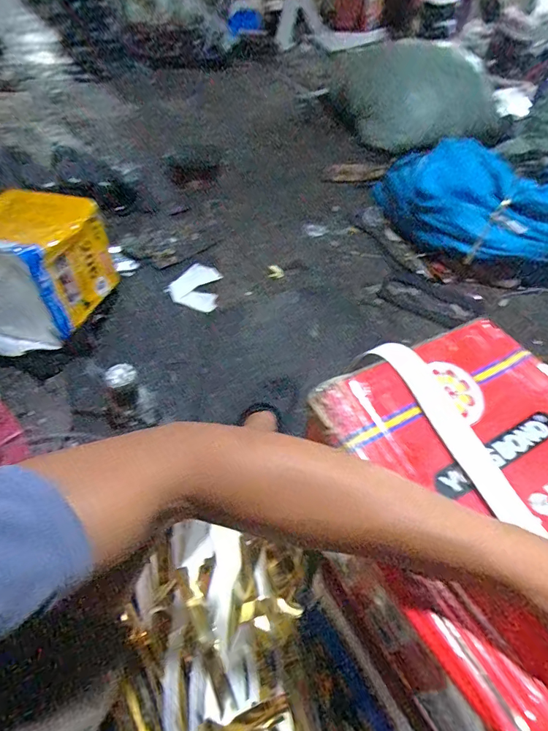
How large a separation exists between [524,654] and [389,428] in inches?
6.88

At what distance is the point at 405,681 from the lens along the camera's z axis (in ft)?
1.87

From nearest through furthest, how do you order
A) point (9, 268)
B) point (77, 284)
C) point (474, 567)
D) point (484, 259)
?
point (474, 567) < point (9, 268) < point (77, 284) < point (484, 259)

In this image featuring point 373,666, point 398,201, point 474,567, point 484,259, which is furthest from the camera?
point 398,201

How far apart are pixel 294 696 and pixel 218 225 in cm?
112.2

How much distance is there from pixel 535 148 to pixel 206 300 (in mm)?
1090

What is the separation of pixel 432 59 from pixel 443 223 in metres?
0.92

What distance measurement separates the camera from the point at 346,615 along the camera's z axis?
60.5cm

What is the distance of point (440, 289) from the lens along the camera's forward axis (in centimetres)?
121.9

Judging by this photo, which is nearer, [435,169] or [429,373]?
[429,373]

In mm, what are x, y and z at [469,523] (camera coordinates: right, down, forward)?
(116, 94, 242)

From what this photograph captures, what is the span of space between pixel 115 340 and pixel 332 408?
28.37 inches

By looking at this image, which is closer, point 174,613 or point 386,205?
point 174,613

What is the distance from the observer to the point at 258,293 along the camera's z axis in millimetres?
1121

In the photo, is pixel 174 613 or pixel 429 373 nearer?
pixel 429 373

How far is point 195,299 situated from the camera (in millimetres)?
1063

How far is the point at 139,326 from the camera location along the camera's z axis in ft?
3.17

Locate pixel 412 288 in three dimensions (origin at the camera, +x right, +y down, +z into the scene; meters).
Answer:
(0.397, -0.221, 1.171)

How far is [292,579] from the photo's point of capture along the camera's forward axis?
2.121 feet

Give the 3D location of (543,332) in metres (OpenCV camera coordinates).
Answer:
(0.739, -0.089, 1.120)

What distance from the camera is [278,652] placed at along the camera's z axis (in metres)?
0.59

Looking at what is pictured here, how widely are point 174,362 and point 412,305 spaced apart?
0.69 meters

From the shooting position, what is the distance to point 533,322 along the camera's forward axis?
3.733 ft
